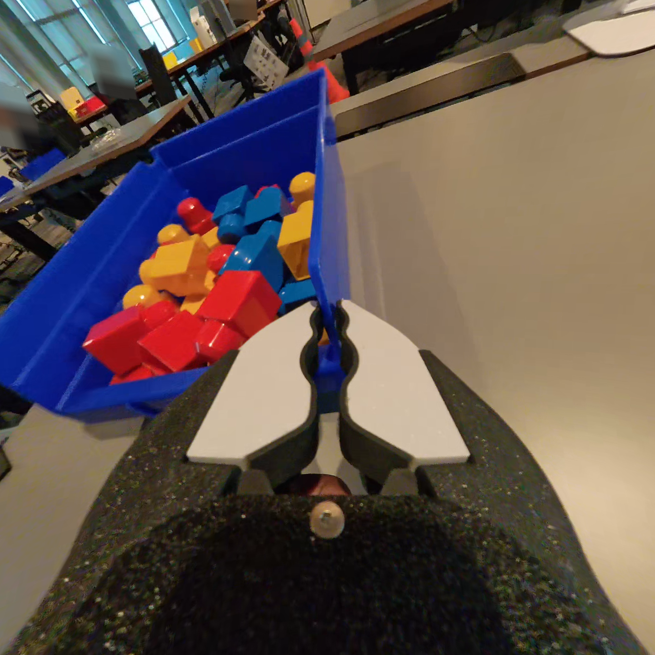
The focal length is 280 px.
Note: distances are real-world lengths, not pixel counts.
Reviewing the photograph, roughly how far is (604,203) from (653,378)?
134 mm

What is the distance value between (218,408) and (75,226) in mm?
4388

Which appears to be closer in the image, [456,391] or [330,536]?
[330,536]

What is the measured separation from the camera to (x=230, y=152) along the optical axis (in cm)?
31.5

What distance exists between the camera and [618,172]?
20.8cm

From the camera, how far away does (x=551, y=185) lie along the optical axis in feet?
0.732

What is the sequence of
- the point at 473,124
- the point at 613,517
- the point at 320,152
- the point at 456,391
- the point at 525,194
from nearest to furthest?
the point at 456,391, the point at 613,517, the point at 320,152, the point at 525,194, the point at 473,124

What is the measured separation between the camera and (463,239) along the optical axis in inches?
8.79

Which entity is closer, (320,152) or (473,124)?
(320,152)

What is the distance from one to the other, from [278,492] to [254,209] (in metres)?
0.230

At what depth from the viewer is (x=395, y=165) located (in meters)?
0.323

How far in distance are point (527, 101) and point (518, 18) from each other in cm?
338.3

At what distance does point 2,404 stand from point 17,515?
134.9 cm

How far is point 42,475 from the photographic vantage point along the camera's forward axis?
232 mm

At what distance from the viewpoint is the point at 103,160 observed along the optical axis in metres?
1.837

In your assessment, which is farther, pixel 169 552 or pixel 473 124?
pixel 473 124

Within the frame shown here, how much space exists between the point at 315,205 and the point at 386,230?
0.456 ft

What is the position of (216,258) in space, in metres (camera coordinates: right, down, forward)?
(-0.091, -0.056, 0.232)

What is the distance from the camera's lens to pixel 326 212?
147mm

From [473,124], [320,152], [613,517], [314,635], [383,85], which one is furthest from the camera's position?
[383,85]

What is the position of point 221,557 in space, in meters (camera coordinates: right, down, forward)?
(-0.017, 0.037, 0.045)

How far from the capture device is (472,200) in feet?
0.806

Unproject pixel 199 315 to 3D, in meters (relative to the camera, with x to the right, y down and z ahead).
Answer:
(-0.080, -0.008, 0.177)
